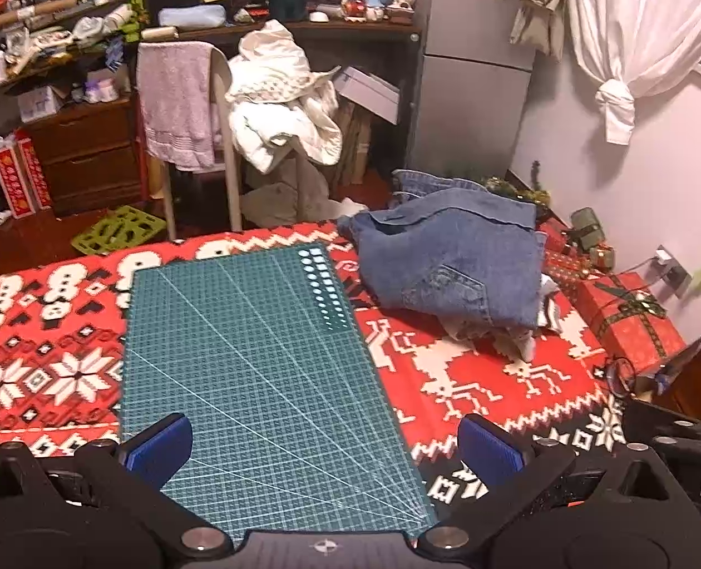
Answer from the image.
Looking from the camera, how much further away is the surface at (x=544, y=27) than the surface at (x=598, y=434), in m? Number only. 0.790
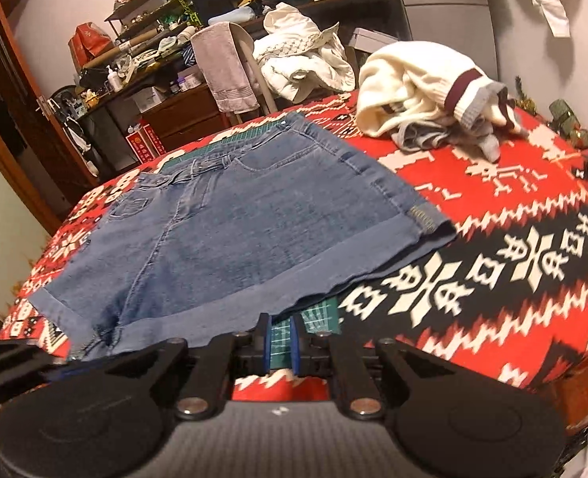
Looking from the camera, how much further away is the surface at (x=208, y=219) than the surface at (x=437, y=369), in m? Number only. 0.241
